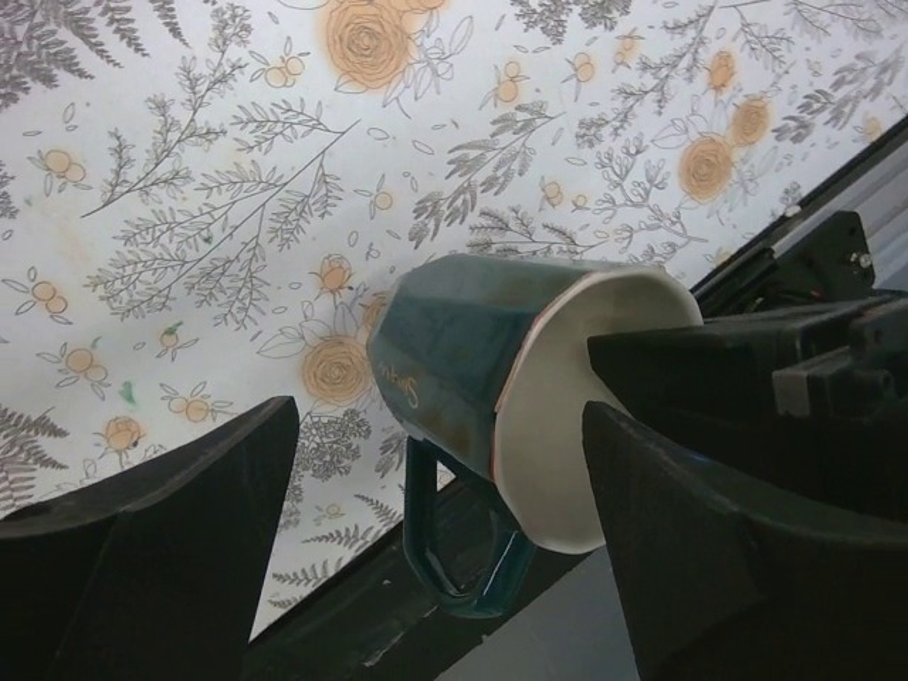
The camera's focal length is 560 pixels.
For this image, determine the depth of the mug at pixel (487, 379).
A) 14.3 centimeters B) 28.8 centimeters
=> A
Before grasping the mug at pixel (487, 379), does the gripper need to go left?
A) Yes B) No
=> B
